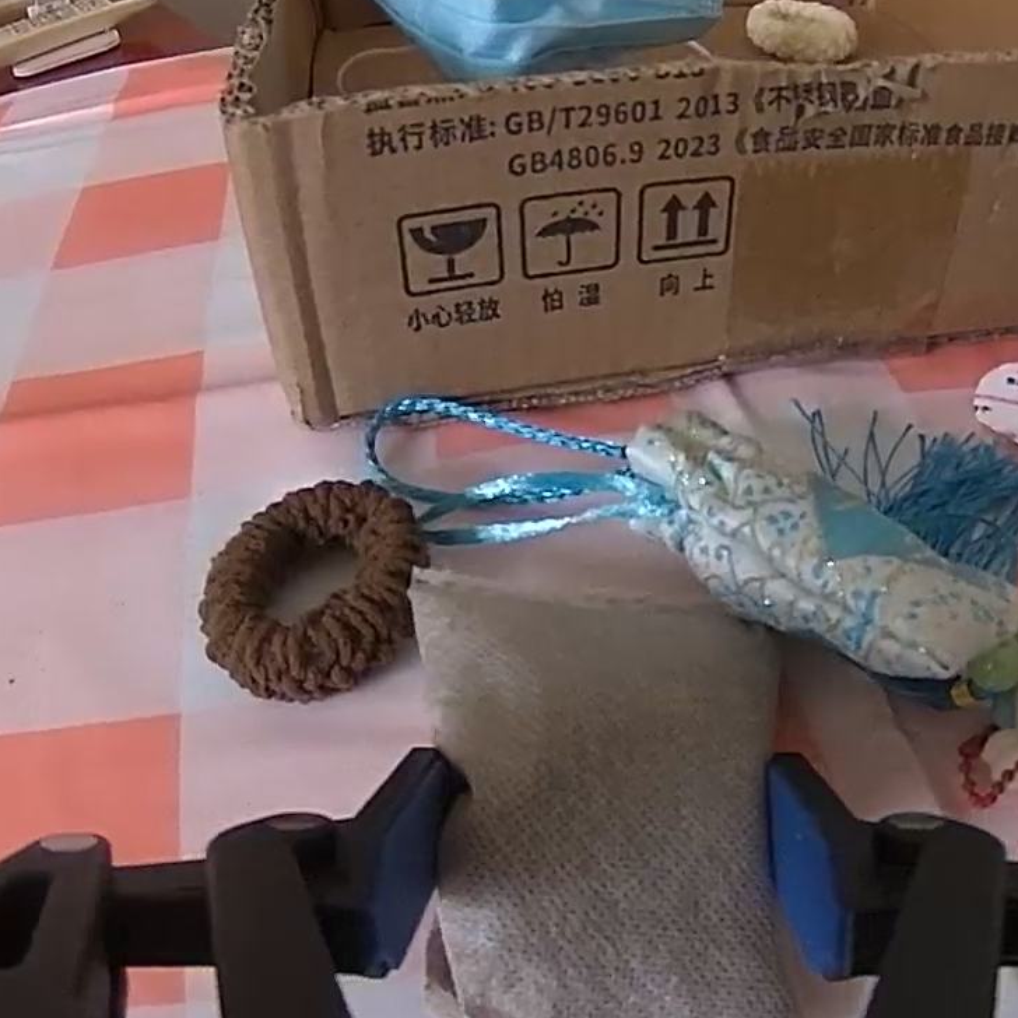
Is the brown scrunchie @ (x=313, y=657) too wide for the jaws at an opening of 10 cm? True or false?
False
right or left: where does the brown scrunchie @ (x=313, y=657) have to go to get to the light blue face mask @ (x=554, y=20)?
right
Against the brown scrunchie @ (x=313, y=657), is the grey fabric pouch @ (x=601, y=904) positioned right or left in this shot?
right
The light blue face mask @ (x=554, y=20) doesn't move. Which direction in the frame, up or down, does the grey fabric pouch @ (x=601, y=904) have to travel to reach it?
up
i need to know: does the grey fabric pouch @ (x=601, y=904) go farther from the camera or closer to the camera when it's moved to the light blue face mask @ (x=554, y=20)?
farther
